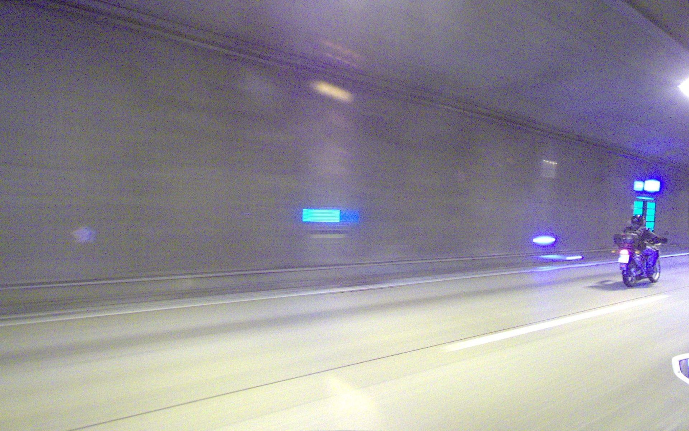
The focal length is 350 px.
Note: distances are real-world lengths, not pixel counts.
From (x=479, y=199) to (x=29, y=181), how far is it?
39.0ft

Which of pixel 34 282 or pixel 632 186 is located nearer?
pixel 34 282

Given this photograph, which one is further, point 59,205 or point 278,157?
point 278,157

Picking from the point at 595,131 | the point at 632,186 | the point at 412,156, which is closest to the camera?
the point at 412,156

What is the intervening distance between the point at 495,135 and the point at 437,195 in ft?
12.1

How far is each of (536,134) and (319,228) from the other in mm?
10355

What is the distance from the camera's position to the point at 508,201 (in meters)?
13.2

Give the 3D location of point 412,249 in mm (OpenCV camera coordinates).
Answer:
(2013, 933, 10820)

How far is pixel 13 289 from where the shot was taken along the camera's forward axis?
19.7 feet

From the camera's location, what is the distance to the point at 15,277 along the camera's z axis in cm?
607

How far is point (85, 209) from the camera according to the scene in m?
6.49

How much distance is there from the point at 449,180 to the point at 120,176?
900 cm

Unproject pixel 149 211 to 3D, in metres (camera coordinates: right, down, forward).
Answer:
(-3.95, -0.13, 7.05)

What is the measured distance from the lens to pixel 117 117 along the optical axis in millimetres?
6658

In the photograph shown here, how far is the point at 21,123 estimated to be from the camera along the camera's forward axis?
19.6 feet

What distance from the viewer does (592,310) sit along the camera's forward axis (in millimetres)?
6017

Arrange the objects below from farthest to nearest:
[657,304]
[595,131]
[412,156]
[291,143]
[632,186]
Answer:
1. [632,186]
2. [595,131]
3. [412,156]
4. [291,143]
5. [657,304]

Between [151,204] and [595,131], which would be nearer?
[151,204]

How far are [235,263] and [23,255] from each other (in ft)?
11.8

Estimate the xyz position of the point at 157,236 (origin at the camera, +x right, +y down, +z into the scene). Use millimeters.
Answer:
(-3828, 362, 7139)

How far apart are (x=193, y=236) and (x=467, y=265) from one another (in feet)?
25.1

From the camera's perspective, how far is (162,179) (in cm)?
715

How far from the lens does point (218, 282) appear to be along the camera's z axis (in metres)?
7.39
